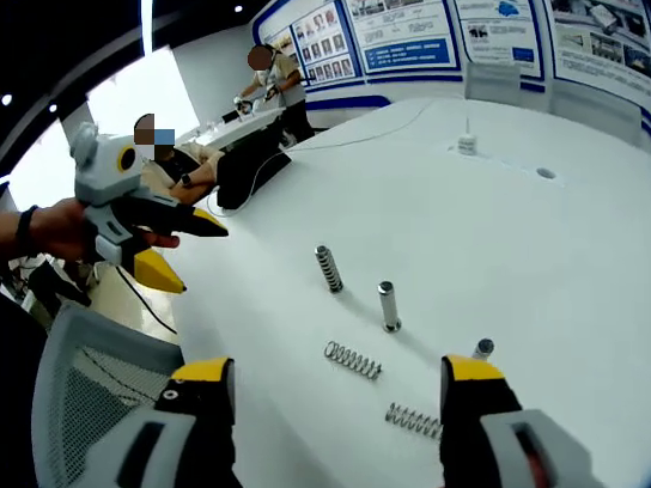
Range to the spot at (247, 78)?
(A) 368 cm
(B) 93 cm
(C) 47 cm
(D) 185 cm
(A)
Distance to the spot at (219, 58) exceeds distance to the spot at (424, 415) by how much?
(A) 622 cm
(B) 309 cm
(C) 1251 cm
(B)
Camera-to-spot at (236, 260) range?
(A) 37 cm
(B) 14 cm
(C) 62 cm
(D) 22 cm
(A)
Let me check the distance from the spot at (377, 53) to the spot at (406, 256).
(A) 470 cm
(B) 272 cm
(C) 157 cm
(B)
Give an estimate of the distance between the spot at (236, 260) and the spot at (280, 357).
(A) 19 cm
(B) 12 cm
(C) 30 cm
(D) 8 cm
(A)
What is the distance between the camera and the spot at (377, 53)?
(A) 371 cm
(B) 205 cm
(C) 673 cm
(B)
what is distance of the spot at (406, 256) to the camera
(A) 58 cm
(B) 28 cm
(B)
